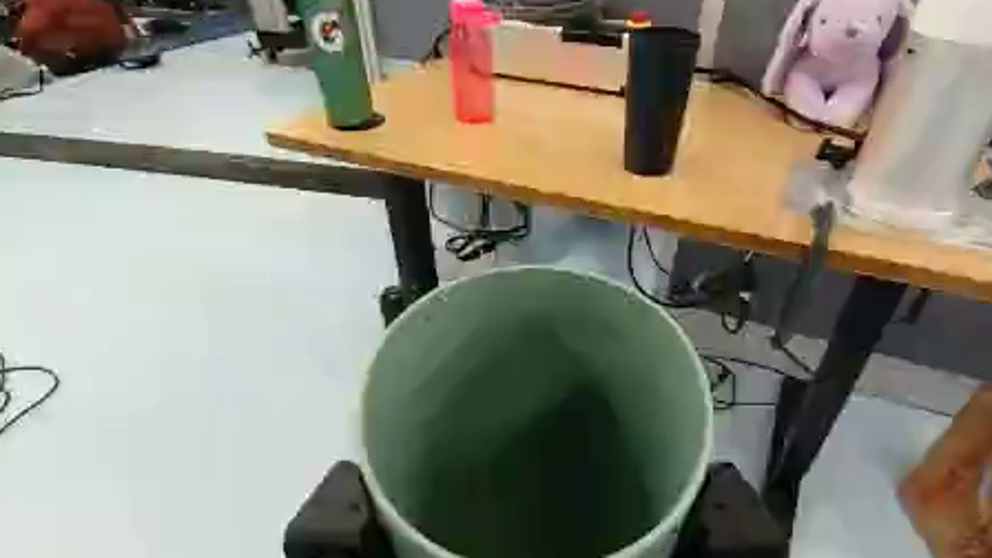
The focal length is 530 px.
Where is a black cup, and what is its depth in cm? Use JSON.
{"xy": [658, 49], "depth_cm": 58.1}
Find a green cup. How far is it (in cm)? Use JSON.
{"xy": [534, 404], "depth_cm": 17.1}
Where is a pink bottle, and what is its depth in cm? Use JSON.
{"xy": [470, 16], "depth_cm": 73.6}
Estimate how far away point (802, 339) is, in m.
1.26
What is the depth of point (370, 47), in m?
1.28
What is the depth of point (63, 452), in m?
1.11
